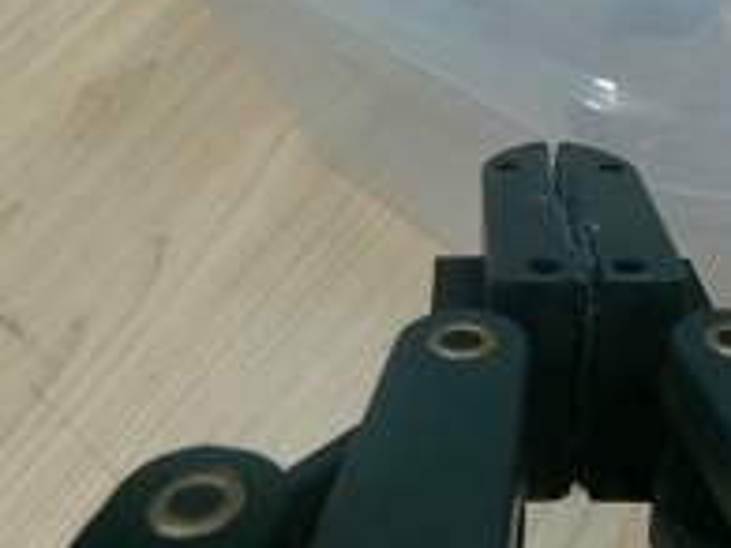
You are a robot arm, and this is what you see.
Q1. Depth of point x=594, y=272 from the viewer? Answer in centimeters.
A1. 8.9 cm

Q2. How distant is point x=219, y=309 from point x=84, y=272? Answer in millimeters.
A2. 50 mm

